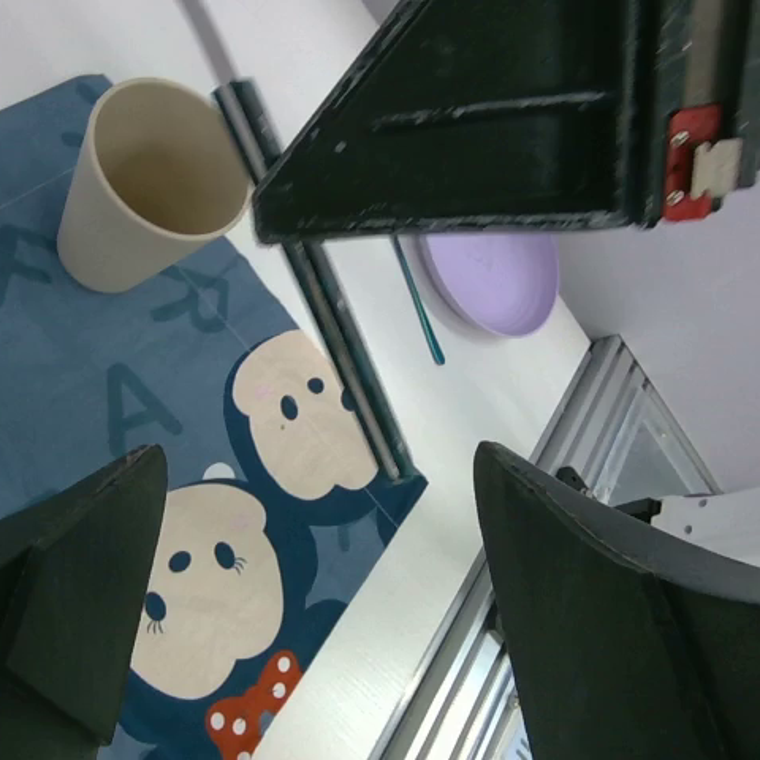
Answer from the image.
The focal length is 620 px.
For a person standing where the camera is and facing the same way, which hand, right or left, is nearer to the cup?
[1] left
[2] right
[1]
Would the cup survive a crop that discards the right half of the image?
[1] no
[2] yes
[2]
